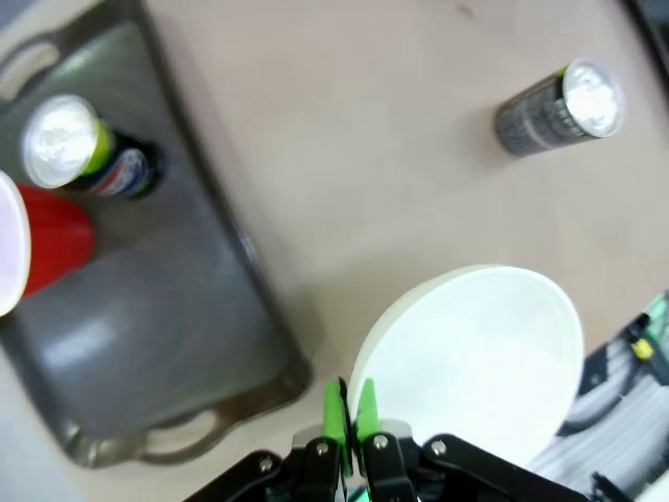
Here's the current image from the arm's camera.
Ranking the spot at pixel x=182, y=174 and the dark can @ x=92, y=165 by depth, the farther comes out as the spot at pixel x=182, y=174.
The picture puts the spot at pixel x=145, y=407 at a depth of 281 mm.
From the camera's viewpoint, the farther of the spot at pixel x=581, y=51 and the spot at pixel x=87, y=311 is the spot at pixel x=581, y=51.
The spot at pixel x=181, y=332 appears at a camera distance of 278 mm.
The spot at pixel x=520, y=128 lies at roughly 259 mm from the camera.
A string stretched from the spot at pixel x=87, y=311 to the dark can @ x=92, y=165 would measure 152 mm.
